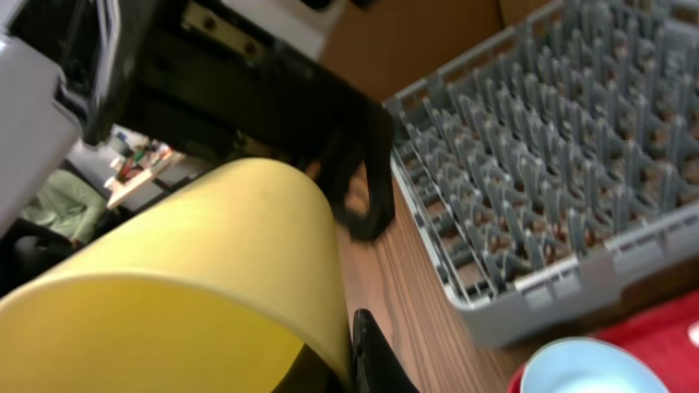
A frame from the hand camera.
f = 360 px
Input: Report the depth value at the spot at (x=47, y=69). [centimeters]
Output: The camera is 19.3 centimeters from the spot at (x=47, y=69).
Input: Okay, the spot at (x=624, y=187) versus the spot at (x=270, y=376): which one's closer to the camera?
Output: The spot at (x=270, y=376) is closest.
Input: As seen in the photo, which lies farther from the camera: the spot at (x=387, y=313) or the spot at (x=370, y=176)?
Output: The more distant is the spot at (x=387, y=313).
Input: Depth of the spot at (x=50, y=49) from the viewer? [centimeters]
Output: 19.0 centimeters.
